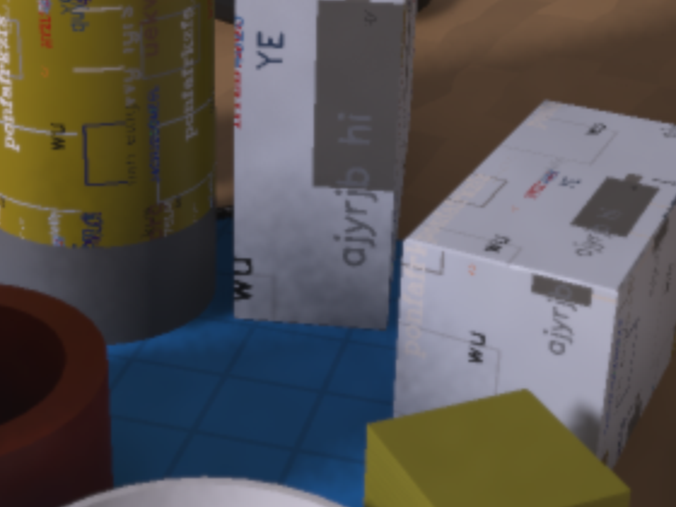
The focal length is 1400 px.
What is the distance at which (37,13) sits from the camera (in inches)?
17.56

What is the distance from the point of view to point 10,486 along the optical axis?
37.0 cm

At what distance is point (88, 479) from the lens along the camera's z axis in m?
0.396

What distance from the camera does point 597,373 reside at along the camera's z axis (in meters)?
0.408

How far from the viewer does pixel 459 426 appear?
38.2 cm

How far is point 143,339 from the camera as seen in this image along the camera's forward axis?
50.8 cm

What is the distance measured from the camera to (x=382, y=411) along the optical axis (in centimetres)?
47.4

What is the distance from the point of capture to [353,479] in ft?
1.447

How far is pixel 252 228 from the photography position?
0.505m
